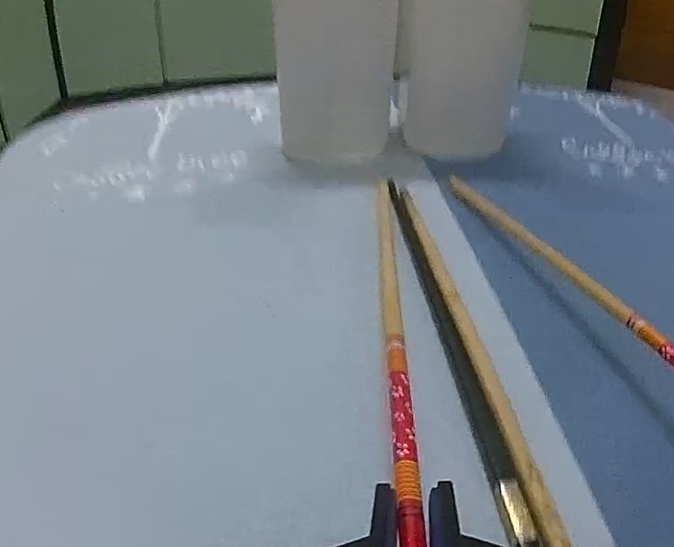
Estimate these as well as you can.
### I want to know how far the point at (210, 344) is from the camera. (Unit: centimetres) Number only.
21.6

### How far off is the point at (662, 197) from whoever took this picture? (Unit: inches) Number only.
12.3

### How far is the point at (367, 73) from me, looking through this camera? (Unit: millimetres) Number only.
307

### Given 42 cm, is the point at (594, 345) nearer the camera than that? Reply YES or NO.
YES

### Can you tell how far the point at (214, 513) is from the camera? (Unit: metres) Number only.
0.157

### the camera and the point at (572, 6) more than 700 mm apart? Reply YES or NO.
YES

